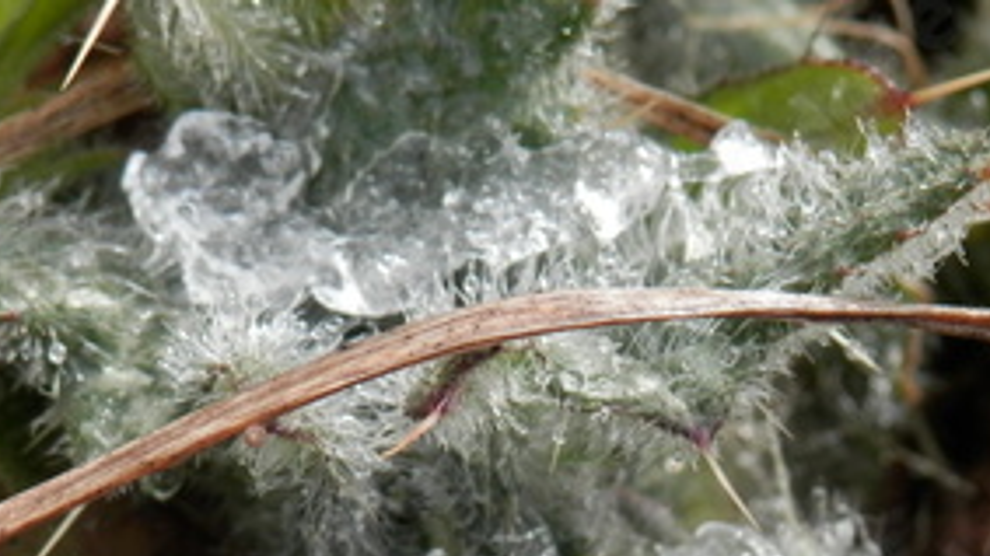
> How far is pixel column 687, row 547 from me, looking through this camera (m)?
0.130
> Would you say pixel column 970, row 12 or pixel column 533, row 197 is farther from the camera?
pixel column 970, row 12
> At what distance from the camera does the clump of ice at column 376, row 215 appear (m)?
0.126
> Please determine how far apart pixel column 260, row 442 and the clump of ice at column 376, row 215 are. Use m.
0.013
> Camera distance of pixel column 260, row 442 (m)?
0.119
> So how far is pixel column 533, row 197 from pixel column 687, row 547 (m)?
0.018
